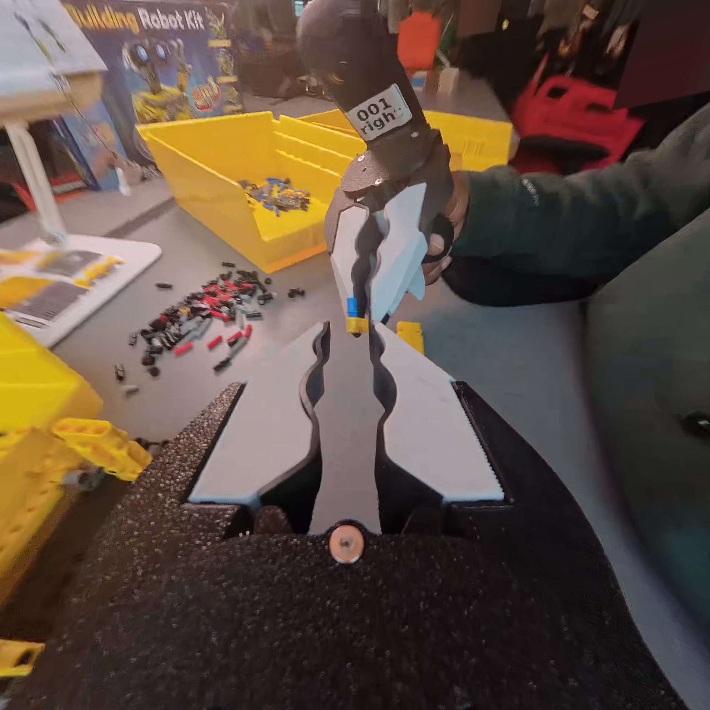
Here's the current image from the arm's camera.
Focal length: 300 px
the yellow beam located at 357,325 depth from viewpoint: 0.162 metres
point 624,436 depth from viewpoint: 0.205 metres
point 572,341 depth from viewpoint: 0.296 metres
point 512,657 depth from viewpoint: 0.040 metres
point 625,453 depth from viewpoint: 0.198 metres
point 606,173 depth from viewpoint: 0.295 metres
